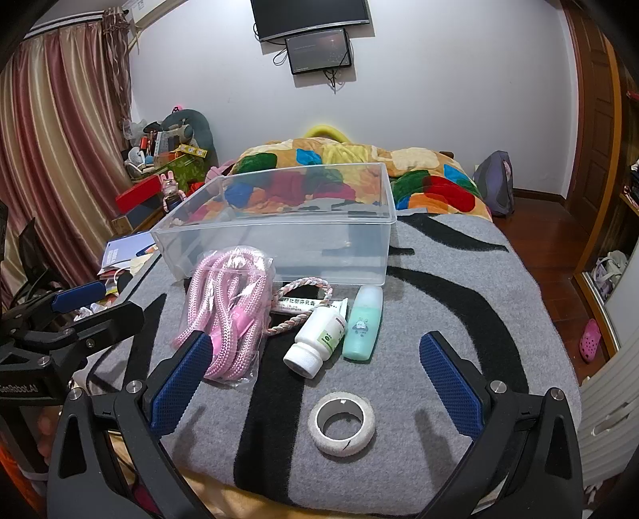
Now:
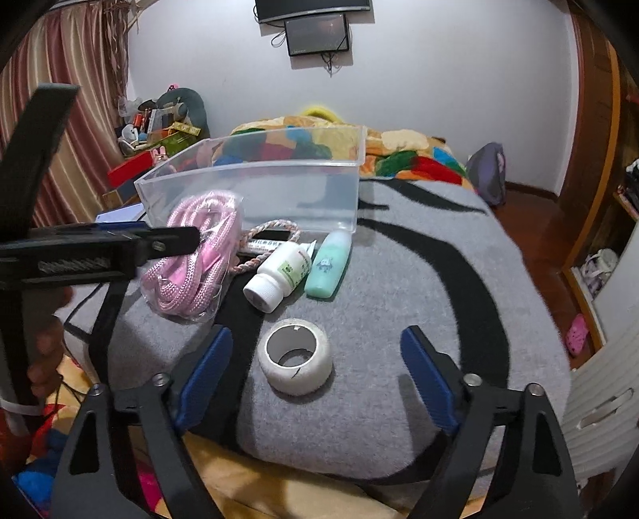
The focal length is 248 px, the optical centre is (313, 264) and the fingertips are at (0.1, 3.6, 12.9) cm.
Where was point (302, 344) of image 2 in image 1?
[345, 409]
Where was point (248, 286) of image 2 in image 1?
[288, 356]
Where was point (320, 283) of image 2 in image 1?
[357, 347]
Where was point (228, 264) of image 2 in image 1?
[262, 328]
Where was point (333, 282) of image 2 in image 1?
[369, 346]
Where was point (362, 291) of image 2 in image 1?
[396, 351]
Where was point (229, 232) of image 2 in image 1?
[261, 295]
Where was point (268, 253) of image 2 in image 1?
[303, 316]
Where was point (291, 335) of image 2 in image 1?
[337, 406]
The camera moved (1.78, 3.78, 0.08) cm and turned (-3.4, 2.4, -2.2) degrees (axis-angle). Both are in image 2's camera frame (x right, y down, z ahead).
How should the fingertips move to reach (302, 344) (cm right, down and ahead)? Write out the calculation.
Same point in image 1: (345, 409)
Lens distortion: too large to triangulate
Depth by eye ≈ 14.3 cm
Right of the camera ≈ -0.7 cm
Down from the camera ≈ 4.8 cm
Offset = (right, down, depth) − fingertips = (-0.7, 4.8, 14.3) − (0.1, 3.6, 12.9) = (-0.8, 1.2, 1.4) cm
Between the fingers? maybe
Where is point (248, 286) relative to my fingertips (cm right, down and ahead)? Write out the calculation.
Same point in image 1: (288, 356)
Lens distortion: too large to triangulate
Depth by eye ≈ 15.9 cm
Right of the camera = (x − centre x) × depth / focal length = (248 − 313) × 15.9 / 248 = -4.2 cm
Down from the camera = (y − centre y) × depth / focal length = (286 − 264) × 15.9 / 248 = 1.4 cm
Offset = (right, down, depth) − fingertips = (-4.2, 1.4, 15.9) − (0.1, 3.6, 12.9) = (-4.3, -2.2, 3.0) cm
Between the fingers? no
